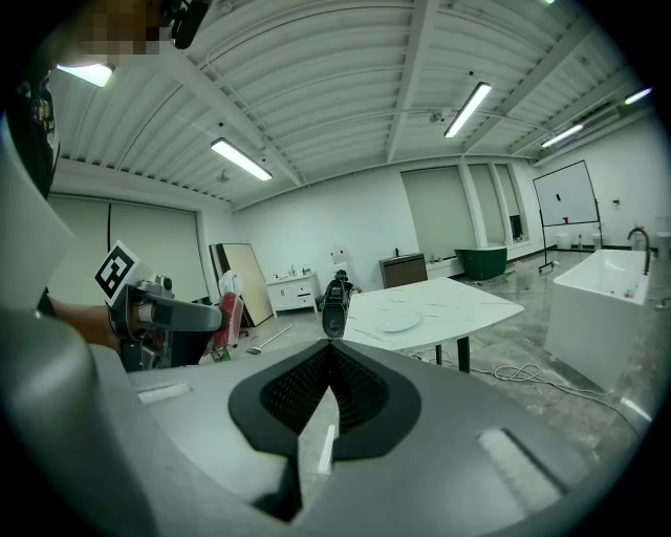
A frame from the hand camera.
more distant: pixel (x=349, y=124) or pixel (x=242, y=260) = pixel (x=242, y=260)
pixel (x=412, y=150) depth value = 9.2 feet
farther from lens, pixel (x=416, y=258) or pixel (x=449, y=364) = pixel (x=416, y=258)
